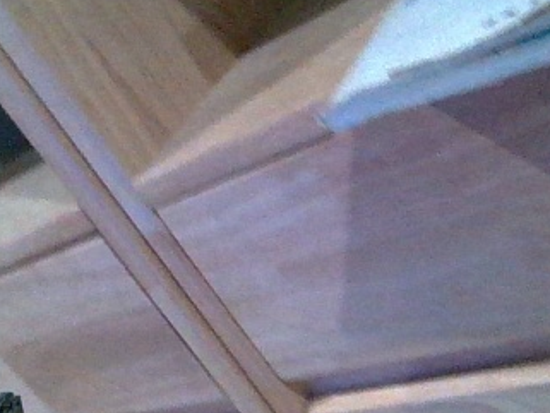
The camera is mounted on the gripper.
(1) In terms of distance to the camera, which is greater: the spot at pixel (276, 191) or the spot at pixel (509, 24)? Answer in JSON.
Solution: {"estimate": "spot at pixel (276, 191)"}
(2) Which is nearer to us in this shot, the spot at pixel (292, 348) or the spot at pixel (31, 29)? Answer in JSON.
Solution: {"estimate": "spot at pixel (31, 29)"}
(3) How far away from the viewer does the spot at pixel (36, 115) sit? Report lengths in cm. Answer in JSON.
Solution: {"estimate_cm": 34.1}
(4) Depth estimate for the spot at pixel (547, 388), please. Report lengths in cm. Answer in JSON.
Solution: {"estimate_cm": 34.7}
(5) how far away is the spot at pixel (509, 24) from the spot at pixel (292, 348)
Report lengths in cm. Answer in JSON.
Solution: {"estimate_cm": 23.9}
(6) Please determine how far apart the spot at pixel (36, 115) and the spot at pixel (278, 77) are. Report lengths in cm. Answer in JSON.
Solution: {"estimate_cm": 13.0}
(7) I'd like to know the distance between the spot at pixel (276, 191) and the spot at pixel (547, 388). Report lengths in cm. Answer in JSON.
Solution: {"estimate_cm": 17.1}
